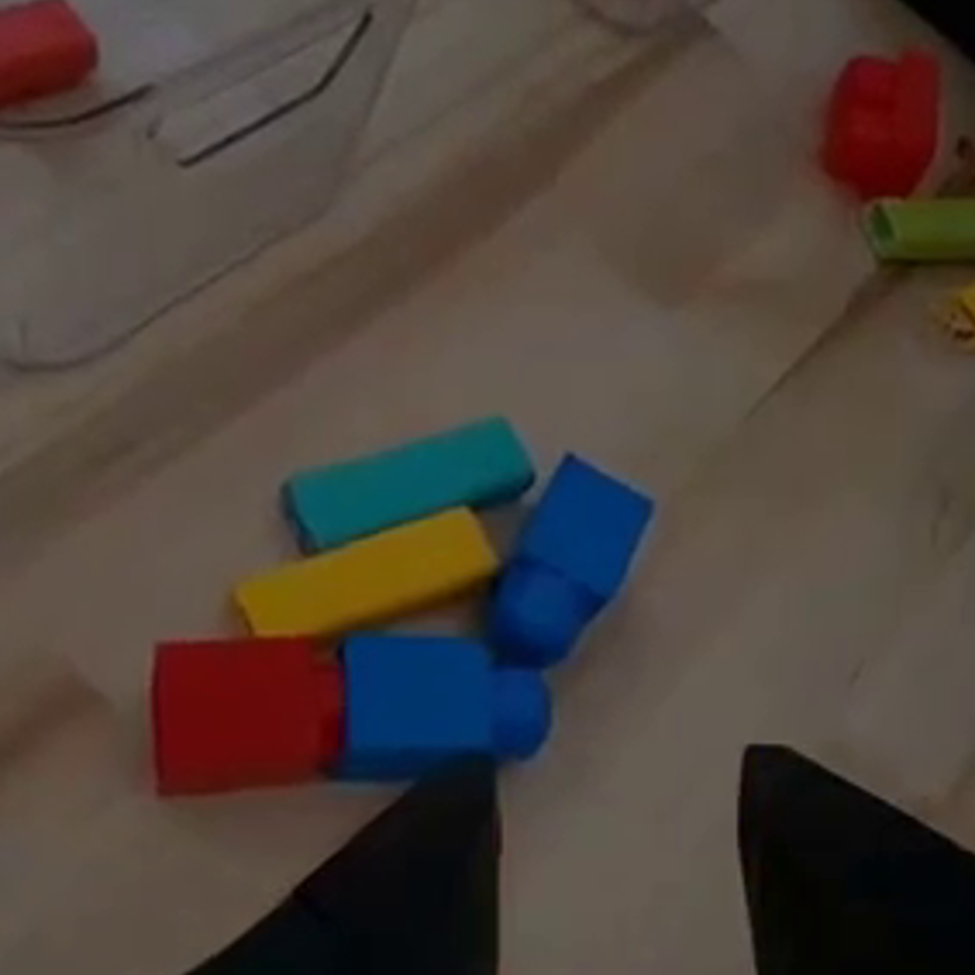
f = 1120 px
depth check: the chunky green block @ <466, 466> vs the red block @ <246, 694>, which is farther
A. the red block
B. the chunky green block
B.
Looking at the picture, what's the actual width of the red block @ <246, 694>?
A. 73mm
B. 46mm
B.
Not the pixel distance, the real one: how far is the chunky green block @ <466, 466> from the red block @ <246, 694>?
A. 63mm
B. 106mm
B.
